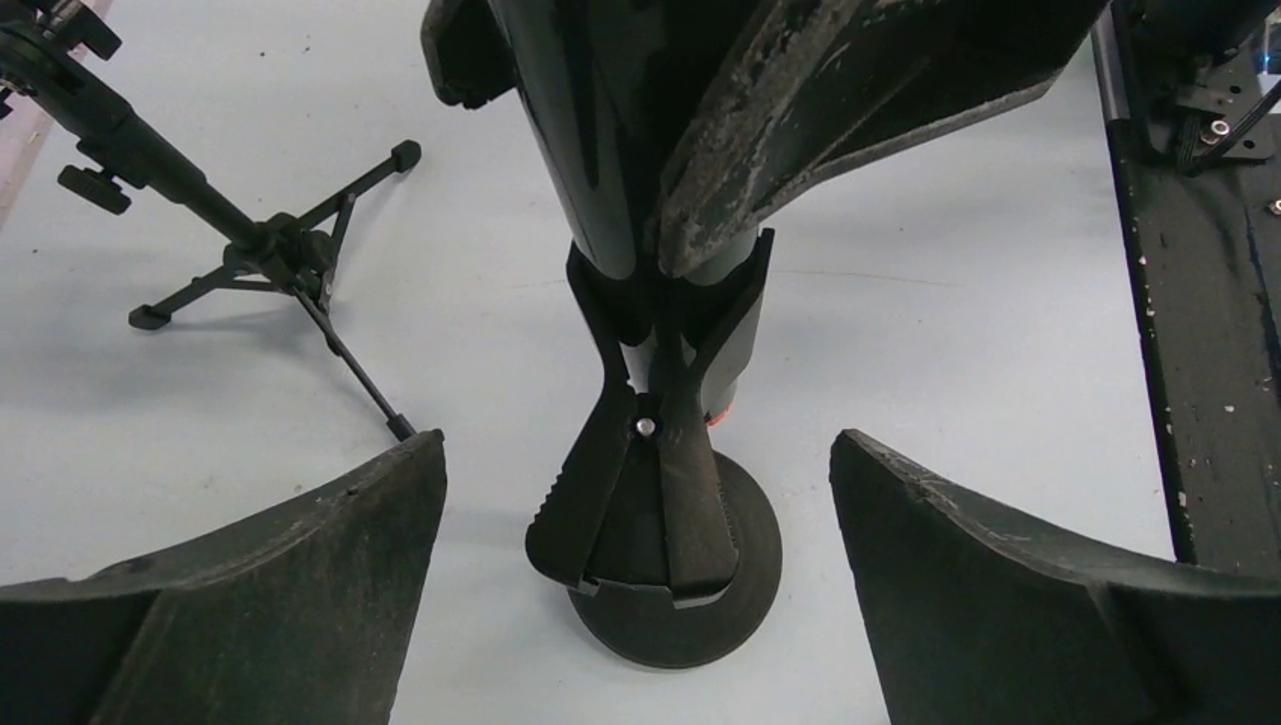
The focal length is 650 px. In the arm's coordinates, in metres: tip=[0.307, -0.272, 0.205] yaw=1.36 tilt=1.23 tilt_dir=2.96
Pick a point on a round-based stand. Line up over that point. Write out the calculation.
Round-based stand: at (669, 638)
Spot straight below the gripper: (638, 446)
Gap right in the picture ≈ -0.002 m
Gap up in the picture ≈ -0.049 m
Picture right, in the arm's axes = (cos(yaw), sin(yaw)) = (cos(1.36), sin(1.36)) = (0.209, 0.978)
Picture up, in the arm's axes = (-sin(yaw), cos(yaw)) = (-0.978, 0.209)
Move = gap right × picture right + gap up × picture up = -0.002 × (0.209, 0.978) + (-0.049) × (-0.978, 0.209) = (0.048, -0.012) m
Goal = tip + move = (0.307, -0.272) + (0.048, -0.012) = (0.355, -0.284) m
Distance to move = √(0.048² + (-0.012)²) = 0.049 m
Lined up before the move (within 0.02 m)? 0.049 ≥ 0.02, so no
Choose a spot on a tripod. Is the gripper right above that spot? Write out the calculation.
Tripod: at (281, 252)
Spot straight below the gripper: (638, 446)
Gap right in the picture ≈ -0.195 m
Gap up in the picture ≈ 0.135 m
Picture right, in the arm's axes = (cos(yaw), sin(yaw)) = (cos(1.36), sin(1.36)) = (0.209, 0.978)
Picture up, in the arm's axes = (-sin(yaw), cos(yaw)) = (-0.978, 0.209)
Move = gap right × picture right + gap up × picture up = -0.195 × (0.209, 0.978) + 0.135 × (-0.978, 0.209) = (-0.173, -0.162) m
Goal = tip + move = (0.307, -0.272) + (-0.173, -0.162) = (0.134, -0.434) m
Distance to move = √((-0.173)² + (-0.162)²) = 0.237 m
Lined up (within 0.02 m)? 0.237 ≥ 0.02, so no
